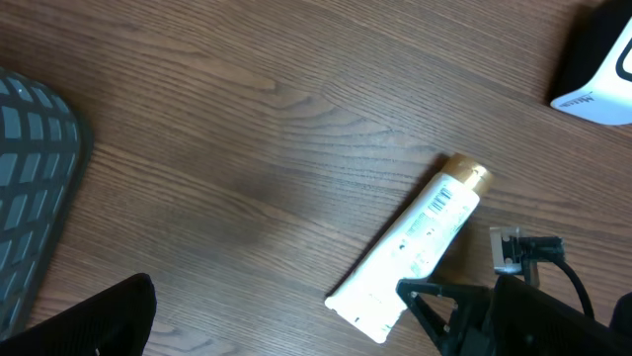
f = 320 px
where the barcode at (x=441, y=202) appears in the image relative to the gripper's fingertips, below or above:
Above.
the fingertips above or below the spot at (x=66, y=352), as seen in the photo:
Above.
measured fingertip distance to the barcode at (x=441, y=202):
26.1 centimetres.
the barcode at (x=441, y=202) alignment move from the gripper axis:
12.6 centimetres right, 9.1 centimetres down.
